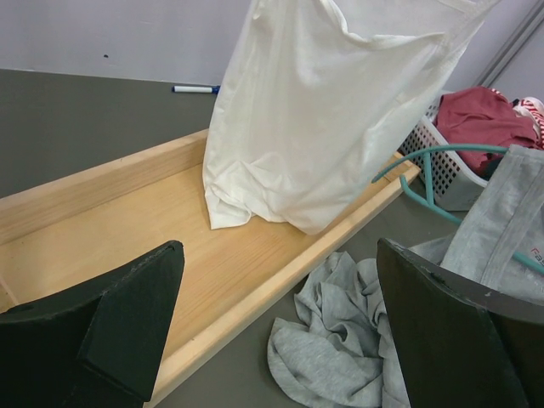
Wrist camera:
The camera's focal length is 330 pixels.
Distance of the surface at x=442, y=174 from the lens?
Approximately 0.543 meters.
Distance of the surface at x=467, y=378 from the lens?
Approximately 0.076 meters.
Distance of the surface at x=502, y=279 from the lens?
Approximately 0.286 meters.
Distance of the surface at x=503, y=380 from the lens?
Approximately 0.065 meters.
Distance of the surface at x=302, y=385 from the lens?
Approximately 0.308 meters.
